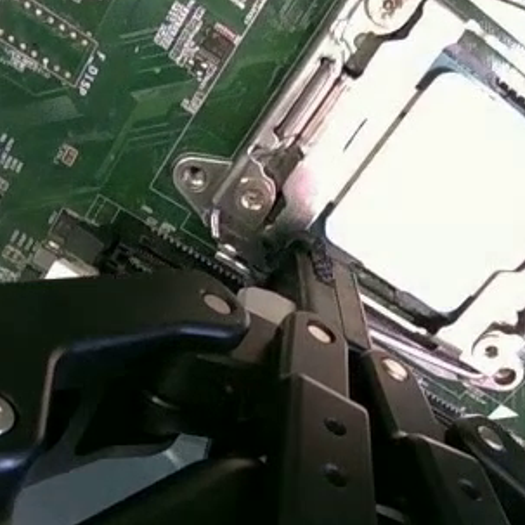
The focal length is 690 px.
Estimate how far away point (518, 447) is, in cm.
12.3
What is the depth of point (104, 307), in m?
0.10
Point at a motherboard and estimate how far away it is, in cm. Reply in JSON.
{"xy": [58, 75], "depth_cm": 14.2}
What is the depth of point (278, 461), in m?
0.09
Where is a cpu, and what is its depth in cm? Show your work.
Position in the image: (453, 179)
Edges: (392, 282), (521, 113)
Size in the image = sqrt((521 - 392)^2 + (282 - 113)^2) = 213 px
Physical size: about 4.4 cm
Depth = focal length * physical size / size in the image = 690 * 4.4 / 213 = 14.3 cm
